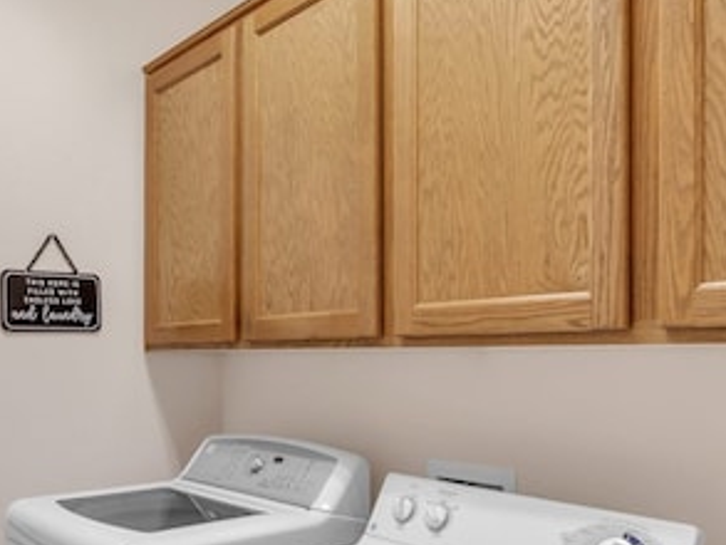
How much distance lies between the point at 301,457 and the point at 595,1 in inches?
46.8

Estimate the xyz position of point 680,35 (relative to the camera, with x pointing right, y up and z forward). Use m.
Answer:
(0.42, 0.31, 1.10)

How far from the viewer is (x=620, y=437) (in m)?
1.46

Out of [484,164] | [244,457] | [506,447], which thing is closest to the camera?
[484,164]

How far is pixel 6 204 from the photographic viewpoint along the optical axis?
1989 mm

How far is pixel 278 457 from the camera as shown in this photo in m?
1.86

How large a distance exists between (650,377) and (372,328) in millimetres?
528

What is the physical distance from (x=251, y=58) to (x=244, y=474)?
107cm

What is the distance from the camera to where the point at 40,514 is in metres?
1.52

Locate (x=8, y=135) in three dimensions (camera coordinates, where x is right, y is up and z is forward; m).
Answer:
(-1.01, 0.39, 2.02)

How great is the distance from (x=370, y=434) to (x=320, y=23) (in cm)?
102

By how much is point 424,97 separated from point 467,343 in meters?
0.47

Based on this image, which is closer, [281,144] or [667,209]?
[667,209]

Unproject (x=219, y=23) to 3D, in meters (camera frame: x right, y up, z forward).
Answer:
(-0.39, 0.65, 1.97)

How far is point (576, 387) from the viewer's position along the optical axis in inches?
61.0

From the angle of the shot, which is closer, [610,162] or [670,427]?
[610,162]

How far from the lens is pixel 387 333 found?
1.50m

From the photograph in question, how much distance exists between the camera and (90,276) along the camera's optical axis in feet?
7.00

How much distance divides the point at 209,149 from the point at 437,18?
2.59 ft

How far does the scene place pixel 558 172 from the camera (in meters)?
1.23

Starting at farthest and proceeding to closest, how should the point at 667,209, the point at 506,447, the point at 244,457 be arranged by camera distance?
the point at 244,457, the point at 506,447, the point at 667,209

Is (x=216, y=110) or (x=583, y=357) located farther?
(x=216, y=110)

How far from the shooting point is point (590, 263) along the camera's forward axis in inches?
46.1
